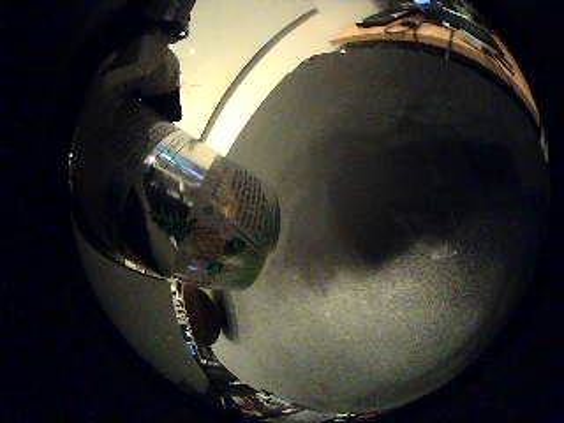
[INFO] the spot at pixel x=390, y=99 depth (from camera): 11.8 centimetres
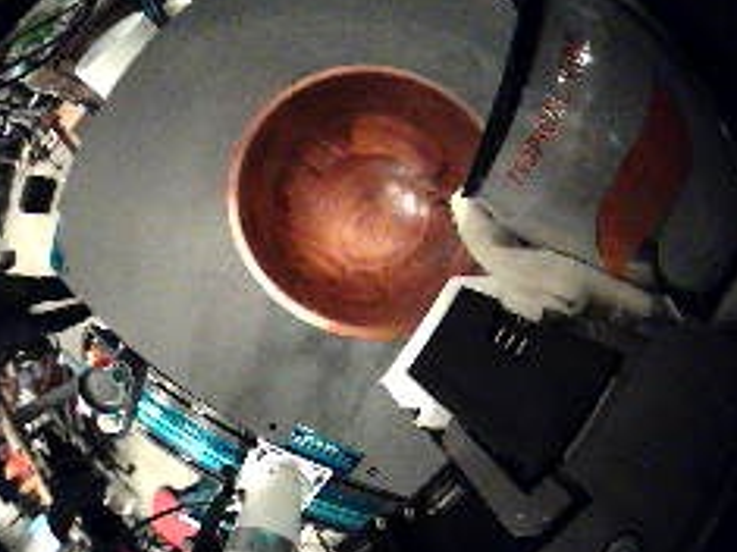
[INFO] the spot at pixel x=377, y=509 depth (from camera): 34.9 centimetres
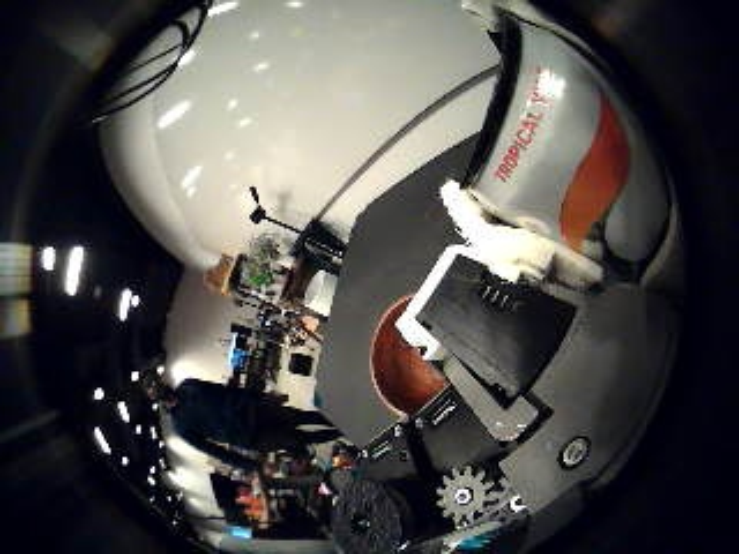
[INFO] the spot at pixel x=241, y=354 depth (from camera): 368.9 centimetres
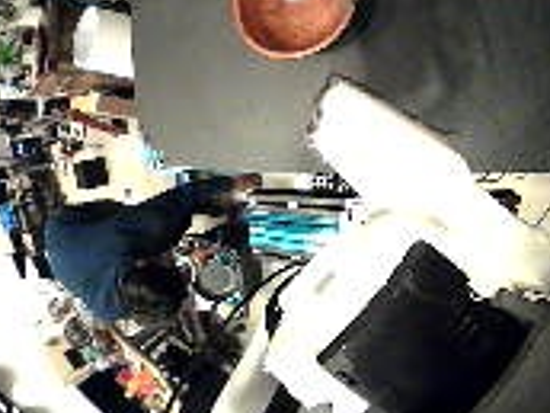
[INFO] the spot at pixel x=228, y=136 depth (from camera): 45.8 centimetres
